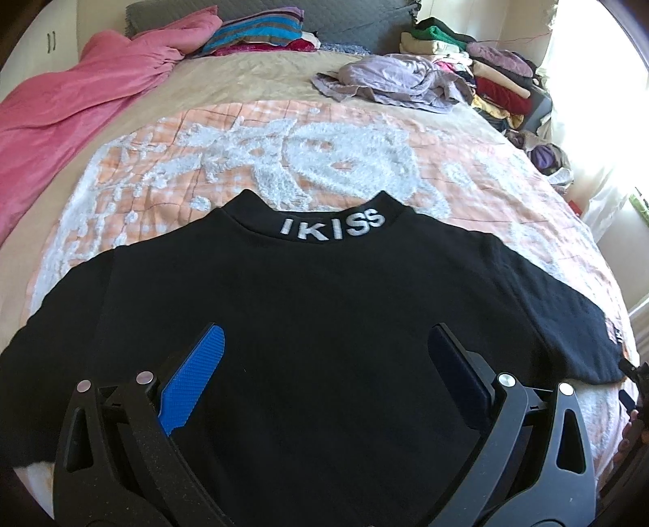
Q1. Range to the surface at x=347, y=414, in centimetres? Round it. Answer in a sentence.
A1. The camera sees the surface at x=347, y=414 at a depth of 12 centimetres.

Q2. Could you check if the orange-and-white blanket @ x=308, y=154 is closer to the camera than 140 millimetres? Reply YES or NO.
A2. NO

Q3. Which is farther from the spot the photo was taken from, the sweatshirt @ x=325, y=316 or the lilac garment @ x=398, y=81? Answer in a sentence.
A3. Of the sweatshirt @ x=325, y=316 and the lilac garment @ x=398, y=81, the camera is farther from the lilac garment.

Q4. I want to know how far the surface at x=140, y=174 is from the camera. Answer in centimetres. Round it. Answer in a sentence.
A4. The surface at x=140, y=174 sits 24 centimetres from the camera.

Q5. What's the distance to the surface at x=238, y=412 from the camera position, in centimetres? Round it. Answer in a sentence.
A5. The estimated depth of the surface at x=238, y=412 from the camera is 12 centimetres.

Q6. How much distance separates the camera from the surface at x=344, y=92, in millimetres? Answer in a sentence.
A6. The camera is separated from the surface at x=344, y=92 by 478 millimetres.

